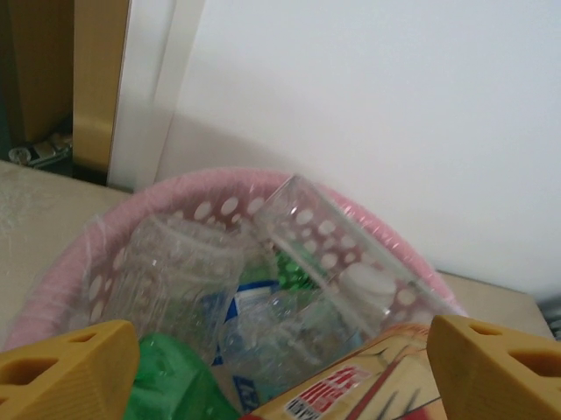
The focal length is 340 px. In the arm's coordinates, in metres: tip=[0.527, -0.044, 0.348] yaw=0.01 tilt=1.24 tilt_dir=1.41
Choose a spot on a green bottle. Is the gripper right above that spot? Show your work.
Green bottle: pixel (173, 387)
Where the gripper would land: (216, 384)
Error right in the picture ≈ -0.018 m
Error up in the picture ≈ -0.006 m
Picture right, in the arm's axes = (cos(yaw), sin(yaw)) = (cos(0.01), sin(0.01)) = (1.000, 0.010)
Picture up, in the arm's axes = (-sin(yaw), cos(yaw)) = (-0.010, 1.000)
Move = error right * picture right + error up * picture up = -0.018 * (1.000, 0.010) + (-0.006) * (-0.010, 1.000) = (-0.018, -0.006) m
Target = tip + move = (0.527, -0.044) + (-0.018, -0.006) = (0.509, -0.050) m
Length of the move = sqrt((-0.018)^2 + (-0.006)^2) = 0.019 m
Lined up (within 0.02 m)? 0.019 < 0.02, so yes
